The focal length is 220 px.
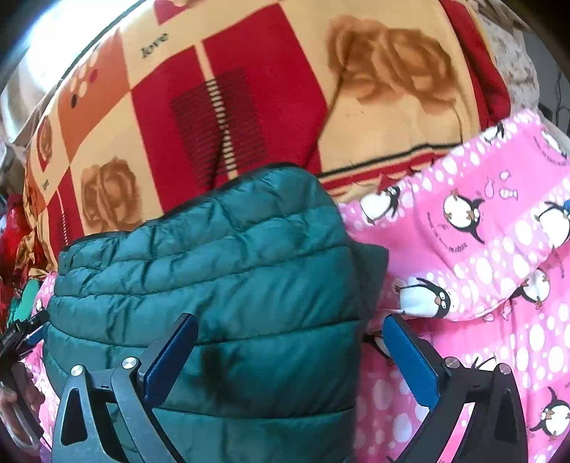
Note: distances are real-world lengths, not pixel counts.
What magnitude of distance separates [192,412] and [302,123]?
29.1 centimetres

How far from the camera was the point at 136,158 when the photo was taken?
0.259m

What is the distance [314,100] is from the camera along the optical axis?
0.703 ft

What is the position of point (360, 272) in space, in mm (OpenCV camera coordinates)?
(51, 14, 146)

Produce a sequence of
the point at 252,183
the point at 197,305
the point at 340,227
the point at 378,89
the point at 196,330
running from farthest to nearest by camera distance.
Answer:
the point at 378,89 > the point at 252,183 > the point at 340,227 > the point at 197,305 > the point at 196,330

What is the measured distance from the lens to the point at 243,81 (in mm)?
211

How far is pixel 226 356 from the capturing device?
0.113 meters

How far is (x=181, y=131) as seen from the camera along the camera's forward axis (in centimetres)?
24.1

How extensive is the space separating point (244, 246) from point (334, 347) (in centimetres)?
9.1

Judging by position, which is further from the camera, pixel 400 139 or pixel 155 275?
pixel 400 139

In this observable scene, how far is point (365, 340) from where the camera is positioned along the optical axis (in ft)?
0.559

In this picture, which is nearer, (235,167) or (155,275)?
(155,275)

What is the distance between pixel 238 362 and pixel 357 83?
0.313 m

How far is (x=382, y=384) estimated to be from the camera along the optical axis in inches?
5.46

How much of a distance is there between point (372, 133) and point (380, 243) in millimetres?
133

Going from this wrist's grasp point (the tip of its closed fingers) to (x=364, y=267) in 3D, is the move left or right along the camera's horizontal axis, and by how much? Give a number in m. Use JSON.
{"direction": "right", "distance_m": 0.055}

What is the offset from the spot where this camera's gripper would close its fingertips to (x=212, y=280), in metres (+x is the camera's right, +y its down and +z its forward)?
(-0.052, -0.018, 0.013)

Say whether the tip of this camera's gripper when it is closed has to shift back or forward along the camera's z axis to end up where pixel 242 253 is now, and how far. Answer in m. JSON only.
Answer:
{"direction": "forward", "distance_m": 0.021}

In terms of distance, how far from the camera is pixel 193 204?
0.195 m

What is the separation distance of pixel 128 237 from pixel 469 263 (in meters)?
0.357

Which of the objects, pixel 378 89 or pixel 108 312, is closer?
pixel 108 312

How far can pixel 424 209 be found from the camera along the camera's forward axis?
19.0 centimetres

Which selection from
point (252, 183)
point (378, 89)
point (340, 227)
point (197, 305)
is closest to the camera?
point (197, 305)

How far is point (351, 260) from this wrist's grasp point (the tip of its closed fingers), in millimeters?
51

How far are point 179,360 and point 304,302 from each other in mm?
73

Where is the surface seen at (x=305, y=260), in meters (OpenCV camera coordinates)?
(0.011, 0.005, 0.136)

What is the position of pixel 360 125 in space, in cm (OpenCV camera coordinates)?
(8.7, -15.2, 22.1)
